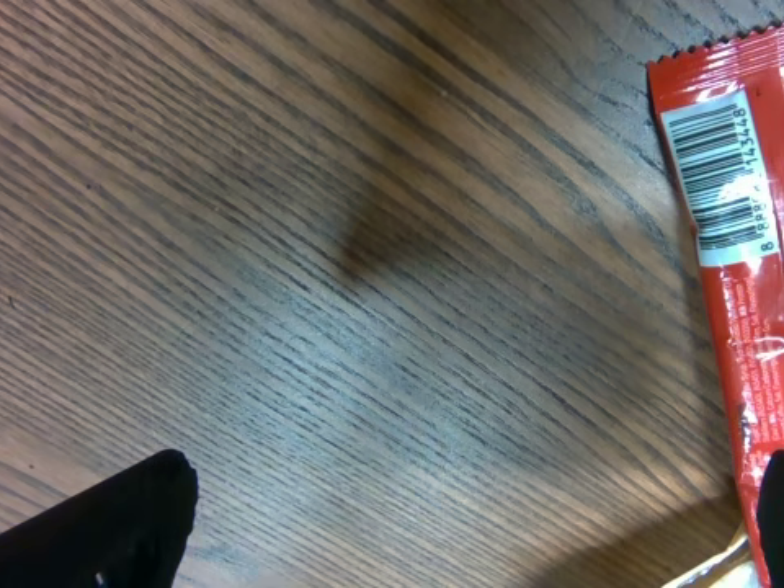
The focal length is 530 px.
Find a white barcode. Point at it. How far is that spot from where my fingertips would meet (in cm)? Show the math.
Where the fingertips would meet: pixel (463, 483), depth ≈ 9.5 cm
White barcode: pixel (712, 136), depth ≈ 10.3 cm
Ahead = object depth - fingertip depth = 10.3 - 9.5 = 0.8 cm
Right of the fingertips ≈ 4.9 cm
Down from the fingertips ≈ -6.5 cm
Straight-line distance = √(ahead² + right² + down²) = √(0.8² + 4.9² + (-6.5)²) = 8.2 cm
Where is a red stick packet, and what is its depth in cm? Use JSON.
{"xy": [748, 90], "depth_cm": 10.0}
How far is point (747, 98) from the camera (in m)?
0.101
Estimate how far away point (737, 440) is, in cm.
12.3
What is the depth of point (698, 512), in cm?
14.4
